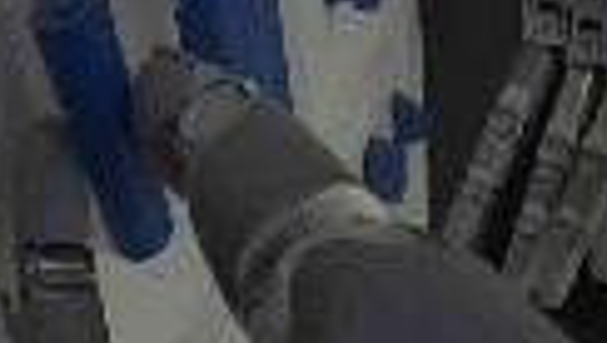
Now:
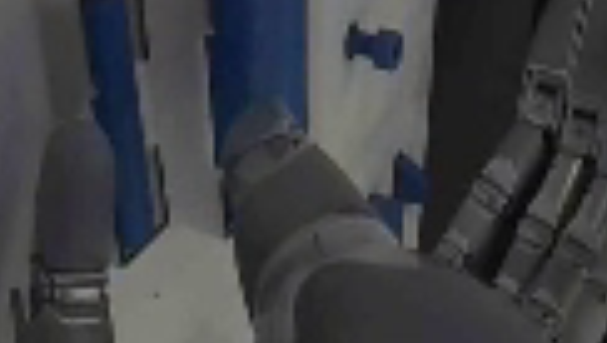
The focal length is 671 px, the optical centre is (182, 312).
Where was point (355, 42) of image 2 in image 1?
out of view
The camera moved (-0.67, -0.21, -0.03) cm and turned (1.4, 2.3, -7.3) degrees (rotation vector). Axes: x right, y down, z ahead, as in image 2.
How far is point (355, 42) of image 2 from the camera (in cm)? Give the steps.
Same point in image 1: out of view, so can't triangulate
Depth ≈ 24.5 cm
